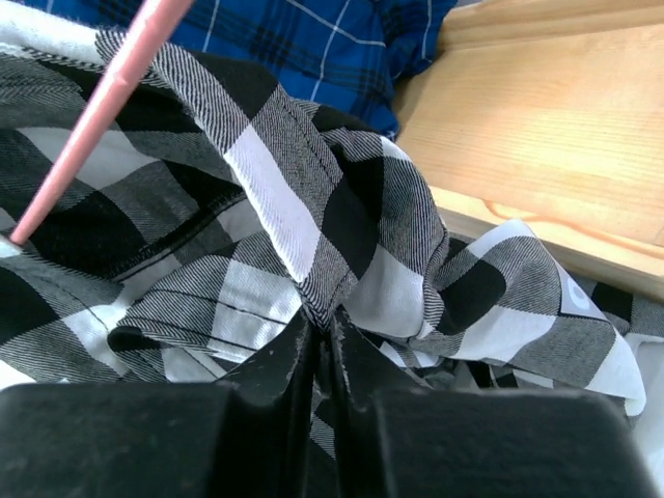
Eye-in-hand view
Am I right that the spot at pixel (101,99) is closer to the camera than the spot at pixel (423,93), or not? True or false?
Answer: true
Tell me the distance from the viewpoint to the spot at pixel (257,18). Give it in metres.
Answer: around 0.408 m
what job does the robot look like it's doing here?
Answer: It seems to be picking up or handling a piece of clothing or cloth.
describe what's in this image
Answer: A black gripper pinches black and white checkered fabric, with a pink rod at the left, blue plaid fabric behind and a light wooden surface at the upper right.
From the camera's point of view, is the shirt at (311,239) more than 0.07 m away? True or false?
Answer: true
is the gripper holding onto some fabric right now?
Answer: Yes, the black jaws are pinching a fold of the checkered fabric.
